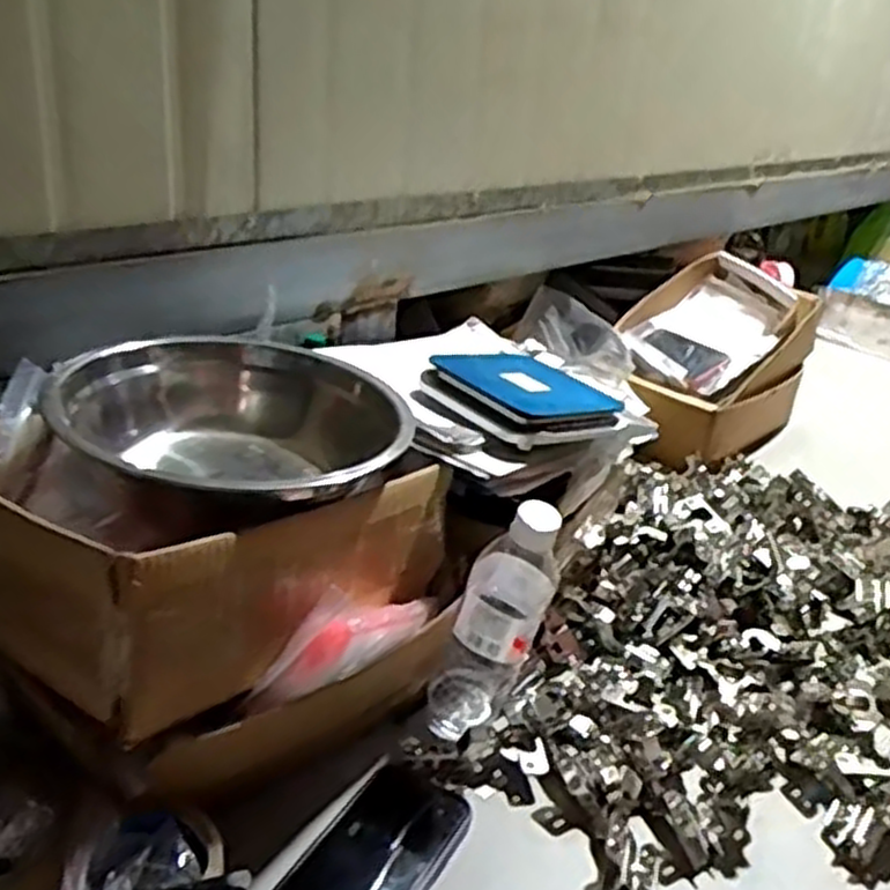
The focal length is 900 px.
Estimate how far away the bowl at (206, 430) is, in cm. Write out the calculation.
Opposite edges: (47, 418), (413, 418)
True size ≈ 27.3 cm
Size in pixels = 413 − 47 = 366 px
Distance = focal length × true size ÷ size in pixels = 900 × 27.3 ÷ 366 = 67.1 cm
